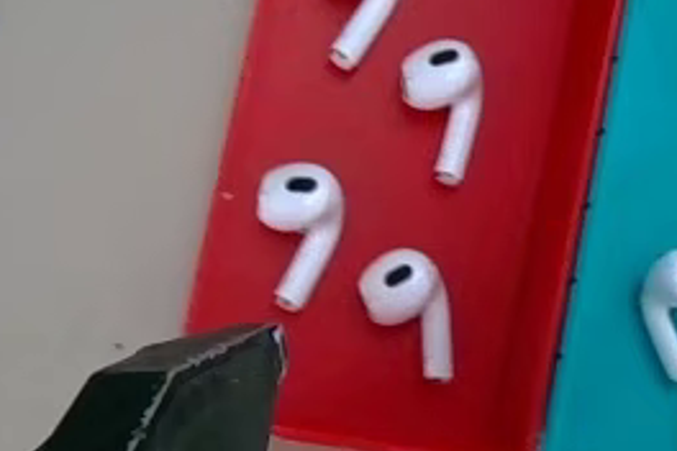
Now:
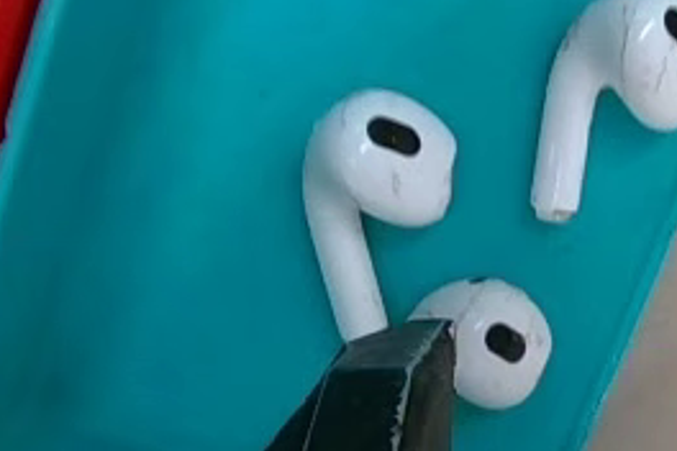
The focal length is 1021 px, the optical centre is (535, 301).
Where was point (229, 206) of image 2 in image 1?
[605, 320]
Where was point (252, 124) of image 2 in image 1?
[610, 277]
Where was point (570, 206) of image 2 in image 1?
out of view
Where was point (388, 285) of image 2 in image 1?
out of view
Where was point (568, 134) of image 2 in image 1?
out of view
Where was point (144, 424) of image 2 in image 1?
[583, 439]
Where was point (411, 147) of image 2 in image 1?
out of view
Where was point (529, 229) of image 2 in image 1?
out of view
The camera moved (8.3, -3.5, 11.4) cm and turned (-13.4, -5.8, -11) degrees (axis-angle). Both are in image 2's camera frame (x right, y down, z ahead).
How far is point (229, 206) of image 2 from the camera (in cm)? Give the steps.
Match in image 1: (605, 320)
Lens distortion: small
Without the rotation = (605, 320) rotated by (13.4, 5.8, 11) degrees = (731, 102)
Disparity in x = 731 - 229 = 502 px
Pixels from centre = 731 - 535 = 196 px
Depth = (focal length · move right - pixels from centre · move ahead) / disparity = (1021 · 8.3 - 196 · 11.4) / 502 = (8474.3 - 2234.4) / 502 = 6239.9 / 502 = 12.4 cm
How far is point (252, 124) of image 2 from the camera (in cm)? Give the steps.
Match in image 1: (610, 277)
Lens distortion: small
Without the rotation = (610, 277) rotated by (13.4, 5.8, 11) degrees = (746, 58)
Disparity in x = 746 - 252 = 494 px
Pixels from centre = 746 - 535 = 211 px
Depth = (focal length · move right - pixels from centre · move ahead) / disparity = (1021 · 8.3 - 211 · 11.4) / 494 = (8474.3 - 2405.4) / 494 = 6068.9 / 494 = 12.3 cm
